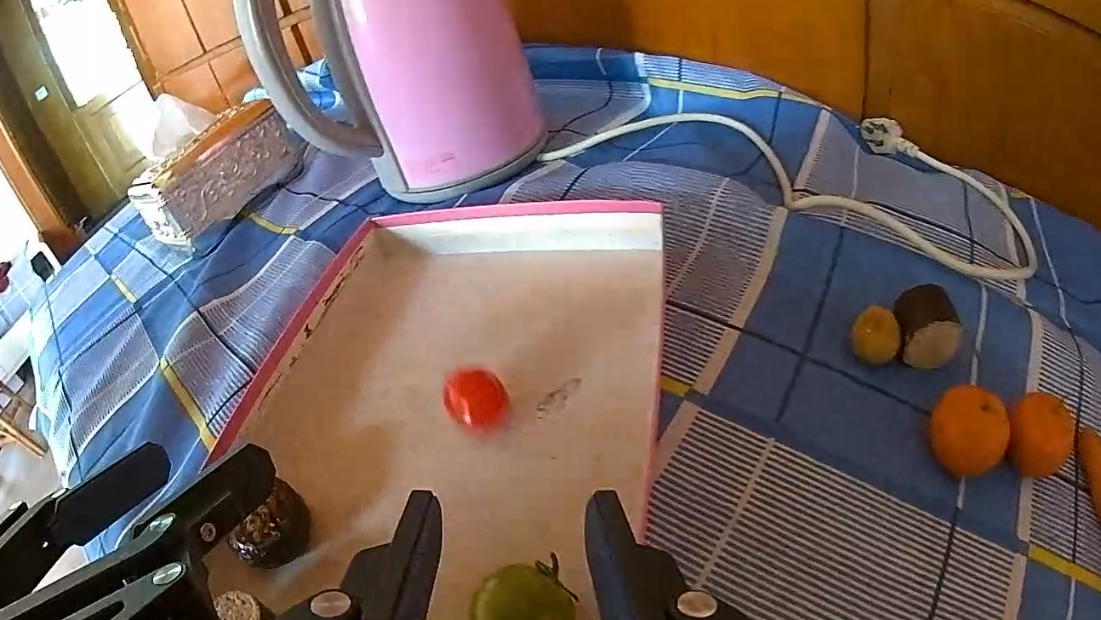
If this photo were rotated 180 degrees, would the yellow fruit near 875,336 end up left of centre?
yes
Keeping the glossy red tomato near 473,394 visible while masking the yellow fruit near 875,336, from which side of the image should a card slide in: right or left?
right
